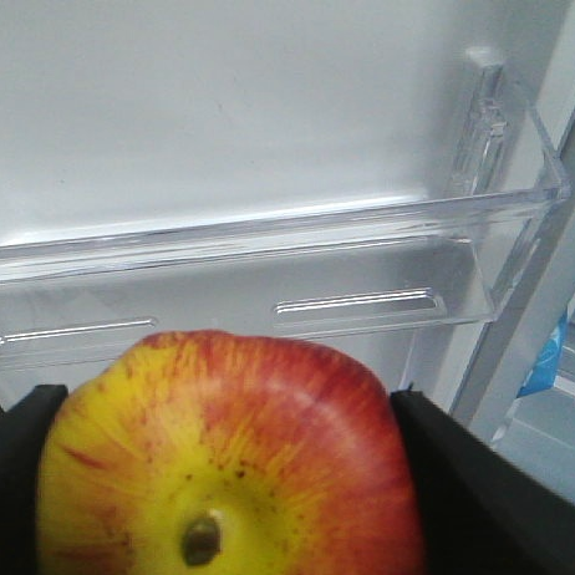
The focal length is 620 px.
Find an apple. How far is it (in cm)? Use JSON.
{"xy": [224, 463], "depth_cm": 8.5}
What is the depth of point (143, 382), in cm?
9.4
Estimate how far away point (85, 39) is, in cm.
26.1
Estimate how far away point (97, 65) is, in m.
0.271
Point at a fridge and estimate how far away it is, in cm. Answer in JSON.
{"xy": [390, 183], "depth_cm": 34.0}
